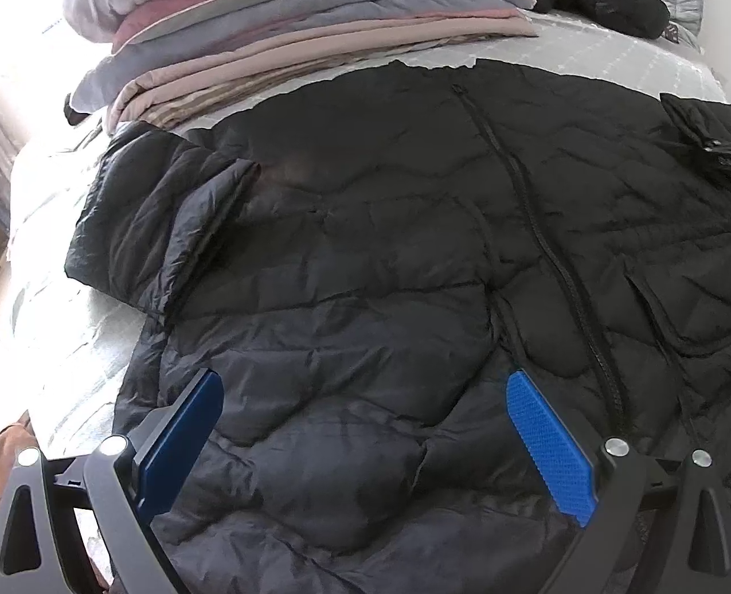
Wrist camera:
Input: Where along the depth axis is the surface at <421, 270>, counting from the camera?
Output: around 21.3 cm
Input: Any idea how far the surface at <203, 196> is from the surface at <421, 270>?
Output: around 15.7 cm
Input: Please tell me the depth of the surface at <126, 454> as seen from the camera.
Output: around 5.8 cm
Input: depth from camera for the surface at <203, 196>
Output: around 22.3 cm
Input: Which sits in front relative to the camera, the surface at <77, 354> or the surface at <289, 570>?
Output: the surface at <289, 570>
